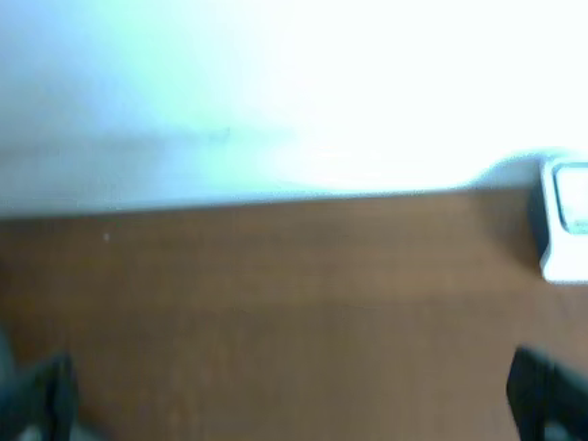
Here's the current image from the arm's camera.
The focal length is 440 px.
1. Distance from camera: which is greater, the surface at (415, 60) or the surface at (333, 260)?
the surface at (333, 260)
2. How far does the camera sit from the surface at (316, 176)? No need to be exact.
22 inches
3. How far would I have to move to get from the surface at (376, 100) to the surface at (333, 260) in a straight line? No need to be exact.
7 inches
